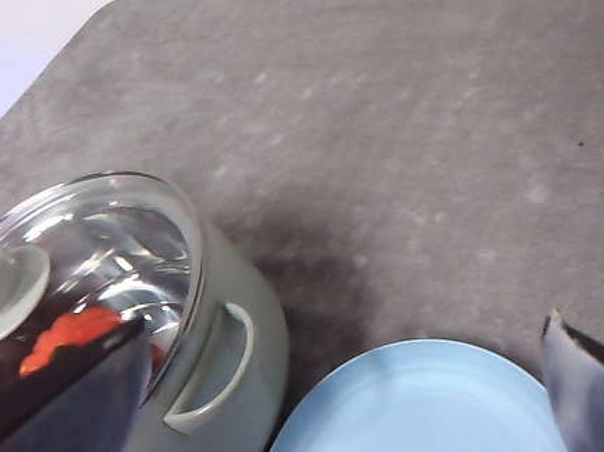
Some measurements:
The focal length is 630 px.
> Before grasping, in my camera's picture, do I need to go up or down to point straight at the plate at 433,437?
Down
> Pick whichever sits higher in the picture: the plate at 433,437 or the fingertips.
The fingertips
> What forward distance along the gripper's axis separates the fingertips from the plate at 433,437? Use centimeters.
20.1 cm
